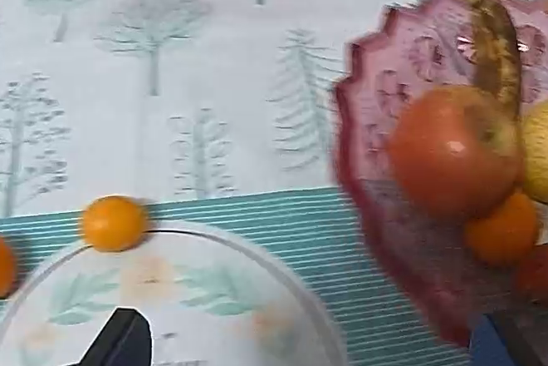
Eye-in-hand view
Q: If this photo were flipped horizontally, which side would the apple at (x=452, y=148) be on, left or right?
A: left
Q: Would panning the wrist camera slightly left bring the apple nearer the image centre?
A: no
